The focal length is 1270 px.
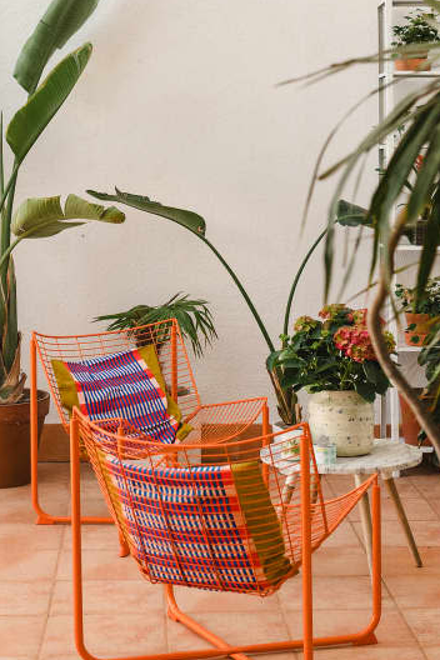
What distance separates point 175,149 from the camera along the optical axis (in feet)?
20.4

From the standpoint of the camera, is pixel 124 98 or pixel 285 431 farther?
pixel 124 98

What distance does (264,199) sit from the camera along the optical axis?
6.27m

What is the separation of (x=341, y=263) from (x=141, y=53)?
4.72 ft

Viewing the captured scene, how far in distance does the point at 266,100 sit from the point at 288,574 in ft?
10.9

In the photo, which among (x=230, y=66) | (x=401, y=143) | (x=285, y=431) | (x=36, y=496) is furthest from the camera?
(x=230, y=66)

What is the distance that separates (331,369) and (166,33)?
267cm

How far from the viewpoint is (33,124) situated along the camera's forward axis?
557cm

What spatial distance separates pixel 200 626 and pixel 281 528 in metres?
0.71

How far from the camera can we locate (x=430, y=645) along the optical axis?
12.7 feet

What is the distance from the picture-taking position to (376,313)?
186 centimetres

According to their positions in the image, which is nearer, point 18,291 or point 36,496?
point 36,496

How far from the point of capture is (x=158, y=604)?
167 inches

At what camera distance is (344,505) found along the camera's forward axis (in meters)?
3.69

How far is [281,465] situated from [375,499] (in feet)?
1.21

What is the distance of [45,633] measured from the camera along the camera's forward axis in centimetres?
401

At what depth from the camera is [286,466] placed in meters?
4.02

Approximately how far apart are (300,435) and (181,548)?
0.56 m

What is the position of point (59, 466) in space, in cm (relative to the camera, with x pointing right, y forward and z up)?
(-77, 625, -65)

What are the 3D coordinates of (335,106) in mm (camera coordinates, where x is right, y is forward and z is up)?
(577, 6254, 1115)

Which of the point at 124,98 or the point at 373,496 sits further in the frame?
the point at 124,98

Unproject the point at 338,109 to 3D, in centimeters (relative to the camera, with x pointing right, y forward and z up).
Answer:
(59, 624, 110)

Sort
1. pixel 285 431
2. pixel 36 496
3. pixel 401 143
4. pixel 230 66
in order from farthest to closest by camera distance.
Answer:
pixel 230 66
pixel 36 496
pixel 285 431
pixel 401 143
